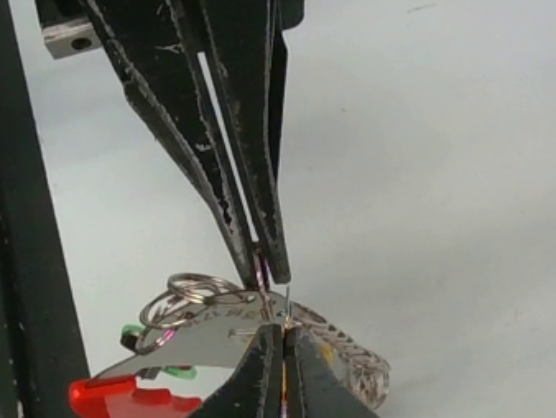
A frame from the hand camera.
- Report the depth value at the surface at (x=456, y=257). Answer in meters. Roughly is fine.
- 0.41 meters.
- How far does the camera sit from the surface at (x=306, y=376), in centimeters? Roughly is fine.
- 11 centimeters.
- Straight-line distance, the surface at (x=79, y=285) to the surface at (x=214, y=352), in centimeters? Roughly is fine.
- 24 centimeters.
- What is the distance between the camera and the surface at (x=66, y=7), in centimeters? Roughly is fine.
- 20 centimeters.
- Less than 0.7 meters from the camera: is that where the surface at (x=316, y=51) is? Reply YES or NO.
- YES.
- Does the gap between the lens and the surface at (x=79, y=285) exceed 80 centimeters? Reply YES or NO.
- NO.
